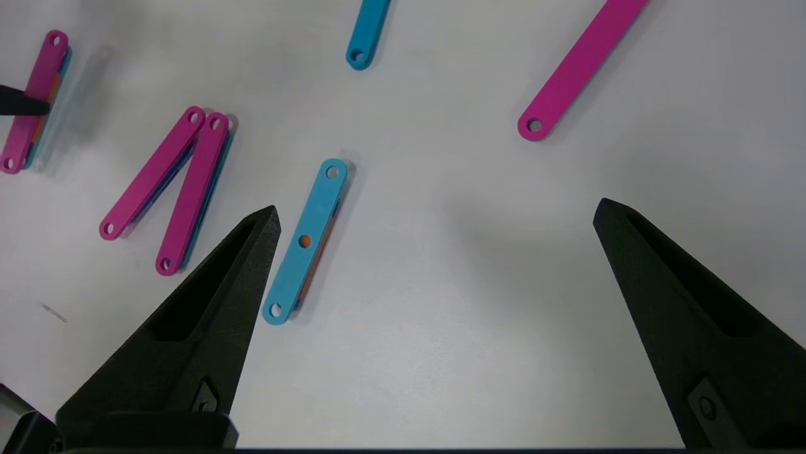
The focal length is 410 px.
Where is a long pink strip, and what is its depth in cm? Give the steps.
Location: (177, 238)
Endpoints: (165, 275), (220, 113)
Apparent span = sqrt((220 - 165)**2 + (275 - 113)**2) = 171 px
Real span ~ 12.8 cm
Distance = focal length * real span / apparent span = 410 * 12.8 / 171 = 30.7 cm
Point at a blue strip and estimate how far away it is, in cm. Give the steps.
Location: (320, 210)
Endpoints: (273, 324), (341, 160)
Apparent span = sqrt((341 - 273)**2 + (324 - 160)**2) = 178 px
Real span ~ 11.8 cm
Distance = focal length * real span / apparent span = 410 * 11.8 / 178 = 27.2 cm
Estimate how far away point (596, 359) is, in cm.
23.3
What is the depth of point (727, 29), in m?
0.240
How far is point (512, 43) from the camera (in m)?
0.272
